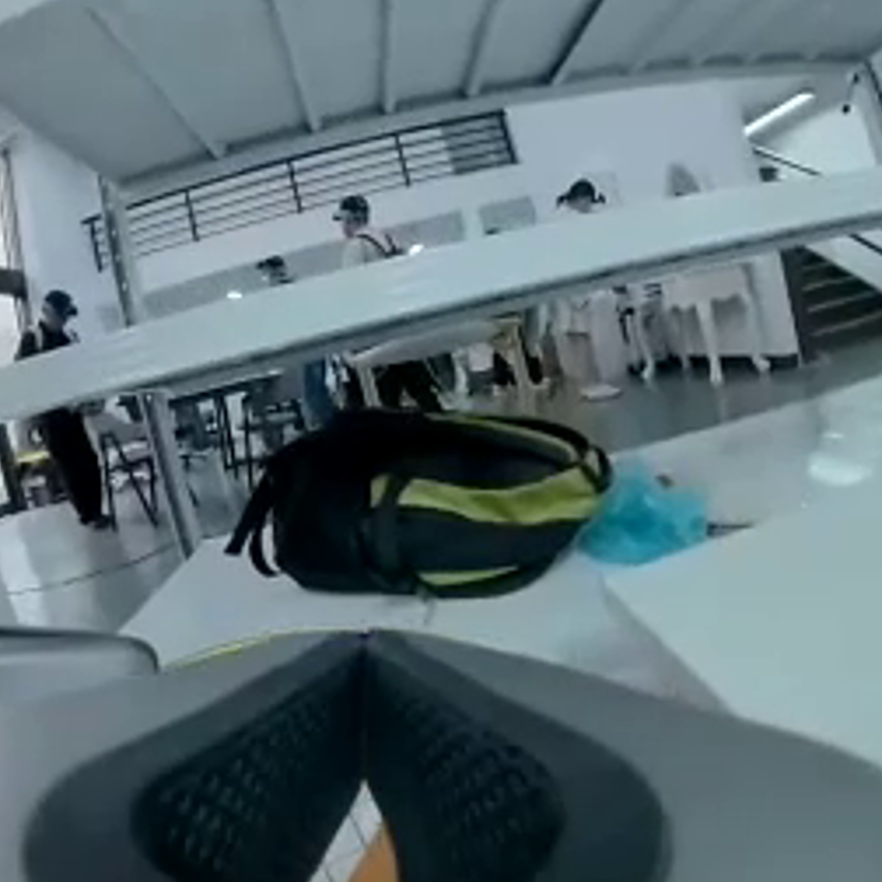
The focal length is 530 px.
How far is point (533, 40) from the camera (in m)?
0.842
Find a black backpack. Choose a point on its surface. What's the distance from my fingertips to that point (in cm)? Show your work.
Where the fingertips would meet: pixel (346, 631), depth ~ 10.7 cm
Black backpack: pixel (376, 505), depth ~ 61.5 cm
Ahead = object depth - fingertip depth = 61.5 - 10.7 = 50.8 cm
Right of the fingertips ~ 0.3 cm
Down from the fingertips ~ 9.3 cm
Distance = sqrt(ahead**2 + right**2 + down**2) = sqrt(50.8**2 + 0.3**2 + 9.3**2) = 51.6 cm
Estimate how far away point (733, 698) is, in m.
0.197
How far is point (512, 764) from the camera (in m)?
0.065
